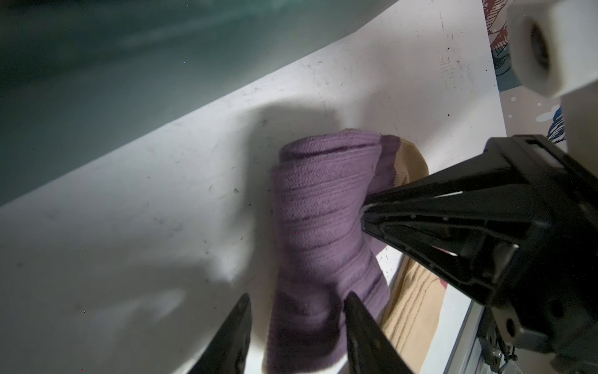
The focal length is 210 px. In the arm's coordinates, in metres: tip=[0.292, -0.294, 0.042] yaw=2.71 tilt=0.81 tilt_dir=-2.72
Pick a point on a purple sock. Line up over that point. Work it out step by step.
Purple sock: at (322, 175)
Where the gripper would land: (295, 305)
Error right in the image ≈ 0.006 m
Error up in the image ≈ 0.053 m
Image right, in the arm's axes = (cos(yaw), sin(yaw)) = (cos(2.71), sin(2.71)) = (-0.908, 0.418)
Image up, in the arm's axes = (-sin(yaw), cos(yaw)) = (-0.418, -0.908)
Move = error right × image right + error up × image up = 0.006 × (-0.908, 0.418) + 0.053 × (-0.418, -0.908) = (-0.028, -0.046) m
Goal = tip + move = (0.292, -0.294) + (-0.028, -0.046) = (0.264, -0.340) m
Length of the move = √((-0.028)² + (-0.046)²) = 0.054 m
Lined up already (within 0.02 m)? 0.054 ≥ 0.02, so no
